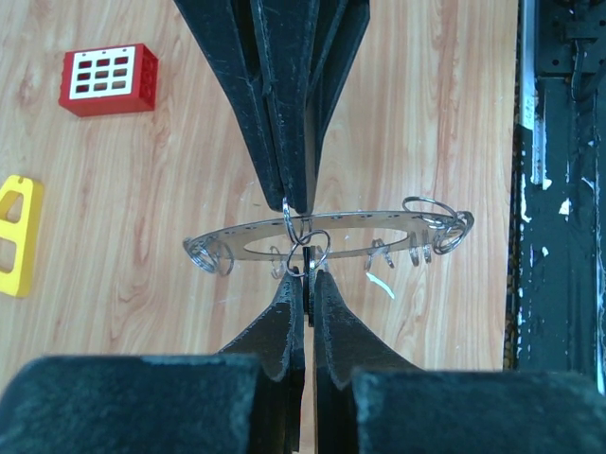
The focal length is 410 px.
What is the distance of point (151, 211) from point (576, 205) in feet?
1.359

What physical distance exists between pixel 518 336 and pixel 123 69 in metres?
0.471

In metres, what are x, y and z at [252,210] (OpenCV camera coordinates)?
(-0.051, -0.017, 0.416)

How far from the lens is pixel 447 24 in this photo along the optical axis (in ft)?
1.358

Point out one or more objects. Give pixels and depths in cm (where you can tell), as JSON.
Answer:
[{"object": "small wire ring", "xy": [319, 248]}, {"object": "black base rail", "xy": [587, 189], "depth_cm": 35.8}, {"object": "grey keyring", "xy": [232, 236]}]

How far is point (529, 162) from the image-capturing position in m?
0.374

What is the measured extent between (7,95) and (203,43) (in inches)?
21.07

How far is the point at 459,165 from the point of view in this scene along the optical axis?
0.386m

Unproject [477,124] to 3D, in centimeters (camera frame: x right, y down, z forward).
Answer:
(16.8, -9.9, 38.9)

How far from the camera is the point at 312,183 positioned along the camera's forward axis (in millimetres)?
138

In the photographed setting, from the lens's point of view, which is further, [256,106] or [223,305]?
[223,305]

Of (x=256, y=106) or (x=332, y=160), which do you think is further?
(x=332, y=160)

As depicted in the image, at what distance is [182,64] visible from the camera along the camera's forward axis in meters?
0.466

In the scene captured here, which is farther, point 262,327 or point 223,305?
point 223,305

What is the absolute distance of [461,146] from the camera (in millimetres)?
388

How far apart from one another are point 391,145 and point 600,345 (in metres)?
0.253

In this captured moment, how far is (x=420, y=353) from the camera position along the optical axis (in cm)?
36.2

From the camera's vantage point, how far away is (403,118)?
405 mm
